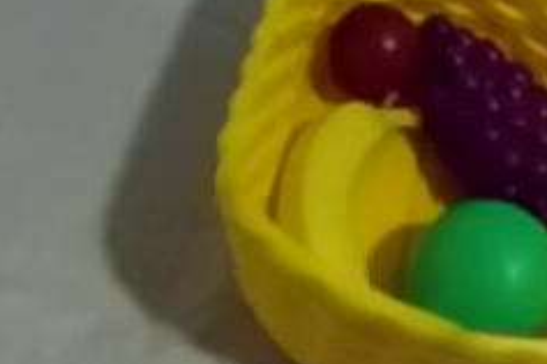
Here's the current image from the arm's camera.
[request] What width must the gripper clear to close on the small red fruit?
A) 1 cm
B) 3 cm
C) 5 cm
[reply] C
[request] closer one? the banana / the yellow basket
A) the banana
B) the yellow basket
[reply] B
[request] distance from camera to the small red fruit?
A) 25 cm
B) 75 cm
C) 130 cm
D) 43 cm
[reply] D
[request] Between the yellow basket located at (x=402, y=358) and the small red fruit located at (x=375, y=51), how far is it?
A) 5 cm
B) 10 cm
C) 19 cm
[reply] C
